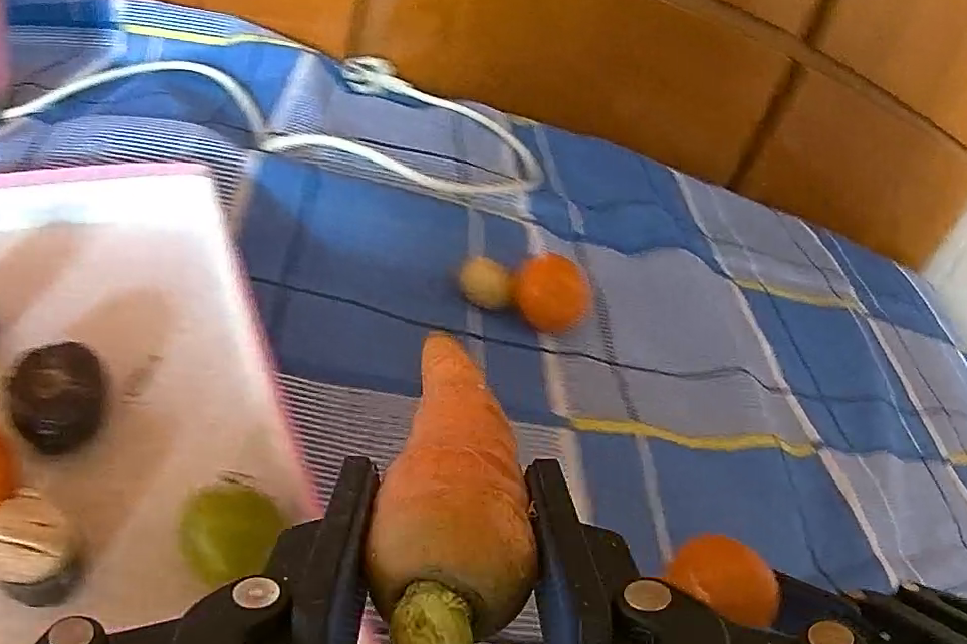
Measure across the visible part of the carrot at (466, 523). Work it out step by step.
Physical size ≈ 2.8 cm
Endpoints: (377, 496), (534, 544)
Size in the image = √((534 - 377)² + (544 - 496)²) = 164 px
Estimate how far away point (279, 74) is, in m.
0.42
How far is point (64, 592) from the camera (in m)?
0.15
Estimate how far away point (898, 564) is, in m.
0.25
